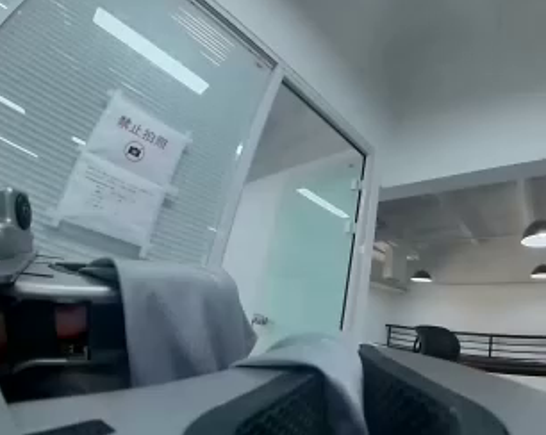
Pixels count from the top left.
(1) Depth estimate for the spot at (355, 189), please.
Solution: about 1.813 m
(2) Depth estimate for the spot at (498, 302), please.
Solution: about 4.799 m
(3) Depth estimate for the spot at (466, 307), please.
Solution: about 5.361 m
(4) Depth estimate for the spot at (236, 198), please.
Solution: about 1.178 m
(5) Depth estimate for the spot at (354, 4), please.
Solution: about 1.890 m
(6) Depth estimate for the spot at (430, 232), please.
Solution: about 5.498 m
